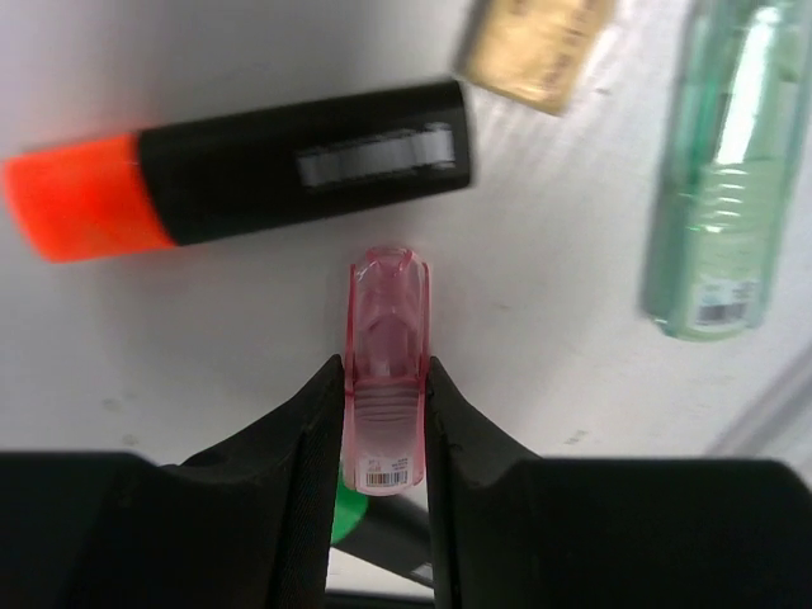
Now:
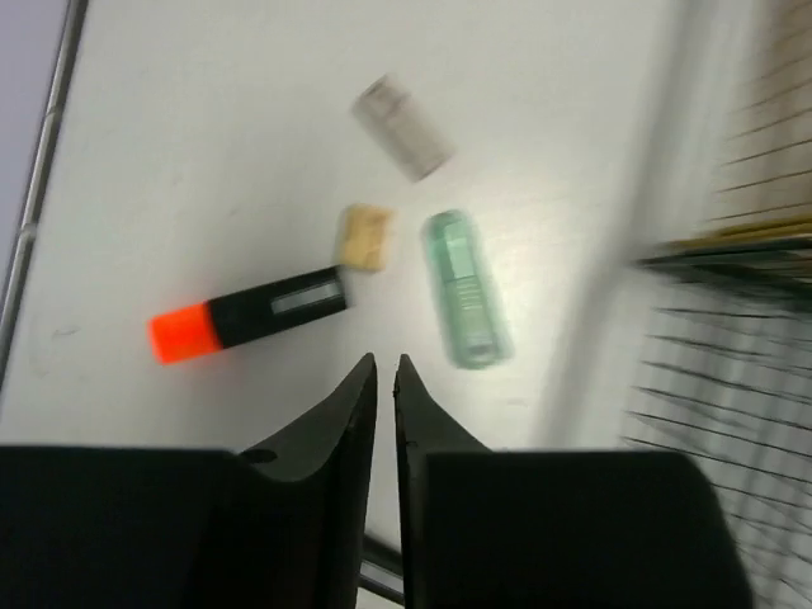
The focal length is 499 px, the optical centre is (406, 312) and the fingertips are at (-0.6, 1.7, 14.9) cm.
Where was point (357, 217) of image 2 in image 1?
out of view
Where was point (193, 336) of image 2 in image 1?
[111, 216]
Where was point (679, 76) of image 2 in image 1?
out of view
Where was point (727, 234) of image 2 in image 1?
out of view
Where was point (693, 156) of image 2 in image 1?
out of view
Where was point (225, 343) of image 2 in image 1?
[183, 236]
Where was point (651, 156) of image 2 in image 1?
out of view
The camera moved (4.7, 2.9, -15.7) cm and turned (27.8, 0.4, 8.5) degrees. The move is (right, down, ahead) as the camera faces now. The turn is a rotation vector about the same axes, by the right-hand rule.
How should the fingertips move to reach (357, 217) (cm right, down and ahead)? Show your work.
Match in image 1: out of view, so can't triangulate
Depth ≈ 26.6 cm
Right of the camera = (x - centre x) · depth / focal length = (357 - 406) · 26.6 / 499 = -2.6 cm
Down from the camera = (y - centre y) · depth / focal length = (217 - 312) · 26.6 / 499 = -5.1 cm
From the fingertips = (right, down, depth) - fingertips = (-2.6, -5.1, 26.6) - (-0.6, 1.7, 14.9) = (-2.0, -6.8, 11.7) cm
Is that point where the fingertips would close? no
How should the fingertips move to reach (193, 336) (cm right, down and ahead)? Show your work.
Match in image 1: (111, 216)
Lens distortion: small
With the camera's turn undone = (111, 216) rotated by (-27.8, -0.4, -8.5) degrees = (99, 512)
Shift in y = 512 - 336 = 176 px
Pixels from centre = 512 - 312 = 200 px
Depth = (focal length · move down - pixels from centre · move ahead) / shift = (499 · 2.9 - 200 · (-15.7)) / 176 = (1447.1 - (-3140)) / 176 = 4587.1 / 176 = 26.1 cm
Right of the camera = (x - centre x) · depth / focal length = (193 - 406) · 26.1 / 499 = -11.1 cm
Down from the camera = (y - centre y) · depth / focal length = (336 - 312) · 26.1 / 499 = 1.3 cm
From the fingertips = (right, down, depth) - fingertips = (-11.1, 1.3, 26.1) - (-0.6, 1.7, 14.9) = (-10.5, -0.4, 11.2) cm
Is that point where the fingertips would close? no
